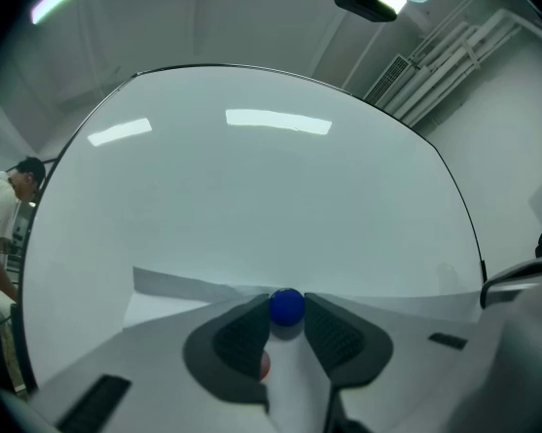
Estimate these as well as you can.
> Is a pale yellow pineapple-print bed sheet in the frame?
Nope
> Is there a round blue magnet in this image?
Yep
